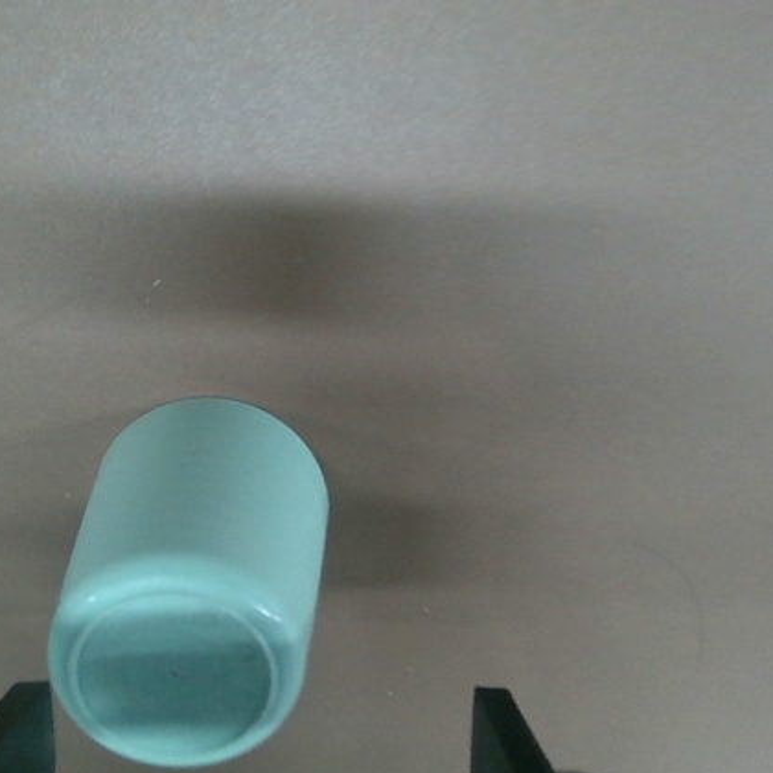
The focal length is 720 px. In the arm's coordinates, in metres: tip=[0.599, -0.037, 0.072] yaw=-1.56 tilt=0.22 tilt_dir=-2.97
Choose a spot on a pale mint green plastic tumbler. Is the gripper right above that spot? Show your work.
Pale mint green plastic tumbler: pixel (188, 602)
Going straight down, the gripper lands at: (270, 703)
Gap right in the image: about -0.016 m
Gap up in the image: about 0.031 m
Image right, in the arm's axes = (cos(yaw), sin(yaw)) = (cos(-1.56), sin(-1.56)) = (0.011, -1.000)
Image up, in the arm's axes = (-sin(yaw), cos(yaw)) = (1.000, 0.011)
Move = gap right * image right + gap up * image up = -0.016 * (0.011, -1.000) + 0.031 * (1.000, 0.011) = (0.031, 0.016) m
New position = tip + move = (0.599, -0.037) + (0.031, 0.016) = (0.630, -0.021) m
Distance to move = sqrt(0.031^2 + 0.016^2) = 0.035 m
Lined up (within 0.02 m)? 0.035 >= 0.02, so no
